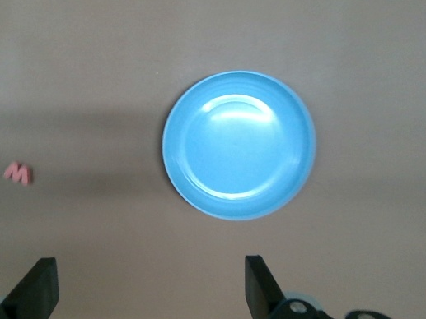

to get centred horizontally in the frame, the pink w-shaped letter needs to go right.
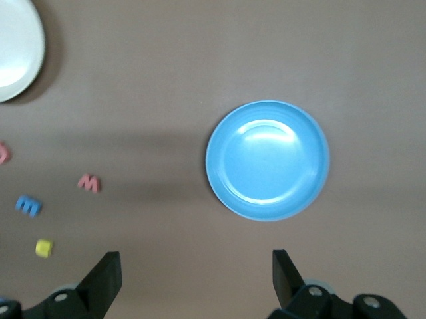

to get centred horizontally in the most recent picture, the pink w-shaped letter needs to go right.
